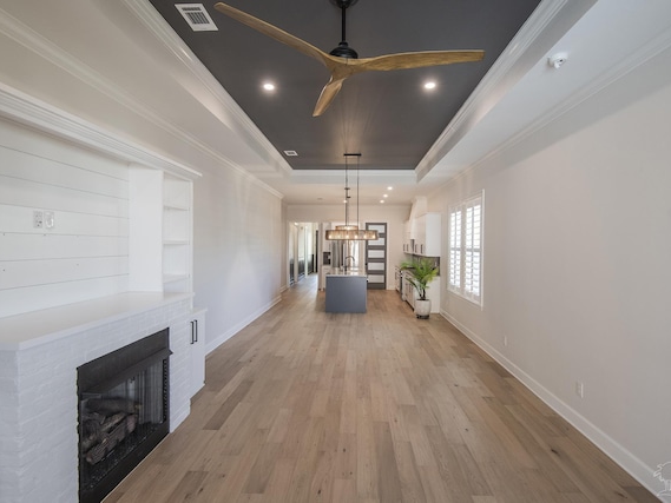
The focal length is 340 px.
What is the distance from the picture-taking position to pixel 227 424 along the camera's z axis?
2847 mm

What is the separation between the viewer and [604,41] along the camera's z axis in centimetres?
200

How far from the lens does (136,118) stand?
3.10 m

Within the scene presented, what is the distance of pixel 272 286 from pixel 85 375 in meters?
6.25

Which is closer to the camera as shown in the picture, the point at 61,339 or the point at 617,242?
the point at 61,339

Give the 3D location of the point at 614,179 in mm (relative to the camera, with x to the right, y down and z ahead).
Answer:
(1957, -503, 2343)

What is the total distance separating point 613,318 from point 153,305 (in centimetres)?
324

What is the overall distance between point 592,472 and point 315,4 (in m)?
3.51

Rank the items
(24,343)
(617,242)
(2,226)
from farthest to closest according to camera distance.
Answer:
(617,242) > (2,226) > (24,343)

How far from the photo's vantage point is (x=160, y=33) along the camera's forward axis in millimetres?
2365

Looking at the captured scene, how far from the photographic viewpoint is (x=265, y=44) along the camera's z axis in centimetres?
260

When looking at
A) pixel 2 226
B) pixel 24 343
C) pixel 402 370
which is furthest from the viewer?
pixel 402 370

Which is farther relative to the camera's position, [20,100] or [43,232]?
[43,232]

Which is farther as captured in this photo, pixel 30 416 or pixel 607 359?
pixel 607 359

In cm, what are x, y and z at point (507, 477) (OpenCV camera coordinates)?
(111, 145, 217)

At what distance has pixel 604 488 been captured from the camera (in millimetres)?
2050

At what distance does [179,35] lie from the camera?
2.52 m

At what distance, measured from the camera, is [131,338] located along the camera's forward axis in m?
2.28

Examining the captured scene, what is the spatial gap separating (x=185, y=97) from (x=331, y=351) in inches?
137

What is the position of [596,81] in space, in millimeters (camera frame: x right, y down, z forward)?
(1911, -1244, 2458)

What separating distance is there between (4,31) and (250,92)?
183cm

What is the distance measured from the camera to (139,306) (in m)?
2.35

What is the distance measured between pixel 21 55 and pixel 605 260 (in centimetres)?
404
